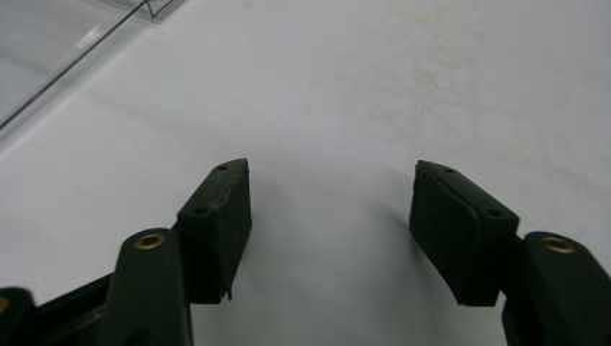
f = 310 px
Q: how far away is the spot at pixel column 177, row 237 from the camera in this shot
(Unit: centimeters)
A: 6.6 centimeters
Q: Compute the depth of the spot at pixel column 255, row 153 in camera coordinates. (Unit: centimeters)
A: 13.0 centimeters
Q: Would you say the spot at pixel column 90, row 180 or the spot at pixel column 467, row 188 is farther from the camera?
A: the spot at pixel column 90, row 180
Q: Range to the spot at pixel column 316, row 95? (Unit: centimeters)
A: 14.8 centimeters
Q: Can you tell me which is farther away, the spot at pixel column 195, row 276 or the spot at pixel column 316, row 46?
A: the spot at pixel column 316, row 46
